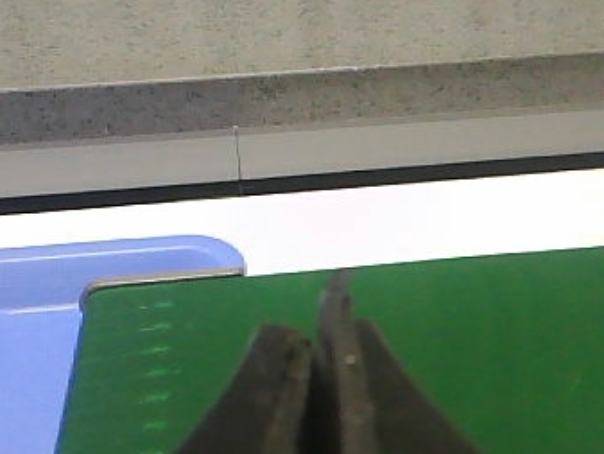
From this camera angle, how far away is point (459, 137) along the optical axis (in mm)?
615

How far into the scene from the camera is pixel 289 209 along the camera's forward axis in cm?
60.4

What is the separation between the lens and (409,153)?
621mm

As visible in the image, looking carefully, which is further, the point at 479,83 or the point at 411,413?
the point at 479,83

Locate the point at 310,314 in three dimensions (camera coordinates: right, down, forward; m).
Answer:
(0.004, 0.041, 0.418)

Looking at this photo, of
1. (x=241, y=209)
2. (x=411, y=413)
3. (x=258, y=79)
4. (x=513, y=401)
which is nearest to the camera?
(x=411, y=413)

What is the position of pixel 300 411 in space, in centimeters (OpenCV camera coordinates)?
(0.0, 2.0, 9.9)

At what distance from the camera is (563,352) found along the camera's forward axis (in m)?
0.389

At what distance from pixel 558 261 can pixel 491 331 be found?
2.48 inches

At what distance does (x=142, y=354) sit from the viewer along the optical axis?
399 millimetres

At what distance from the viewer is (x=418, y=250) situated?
562mm

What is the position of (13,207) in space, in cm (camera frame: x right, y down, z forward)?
(-20.2, -1.4, 62.1)

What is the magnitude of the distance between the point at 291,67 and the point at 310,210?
9.9 centimetres

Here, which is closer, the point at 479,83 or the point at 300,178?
the point at 479,83

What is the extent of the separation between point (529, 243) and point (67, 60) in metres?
0.330

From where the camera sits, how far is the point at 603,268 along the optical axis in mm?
433

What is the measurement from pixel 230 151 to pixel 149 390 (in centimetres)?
25.7

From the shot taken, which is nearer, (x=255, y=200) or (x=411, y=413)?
(x=411, y=413)

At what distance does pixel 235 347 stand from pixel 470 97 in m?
0.275

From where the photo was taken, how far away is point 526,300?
41.8 cm

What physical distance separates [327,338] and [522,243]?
0.470 meters

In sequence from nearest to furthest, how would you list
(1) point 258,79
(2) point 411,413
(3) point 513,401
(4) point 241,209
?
1. (2) point 411,413
2. (3) point 513,401
3. (1) point 258,79
4. (4) point 241,209

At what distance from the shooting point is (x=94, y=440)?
36.1 centimetres
